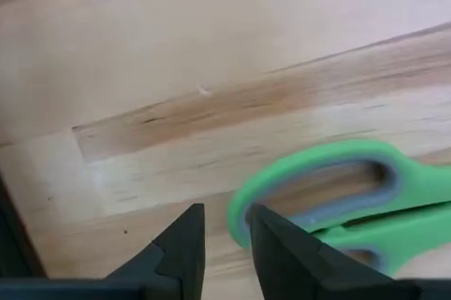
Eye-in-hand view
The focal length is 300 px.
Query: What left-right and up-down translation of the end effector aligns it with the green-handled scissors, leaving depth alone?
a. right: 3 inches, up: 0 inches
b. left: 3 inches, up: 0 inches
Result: a
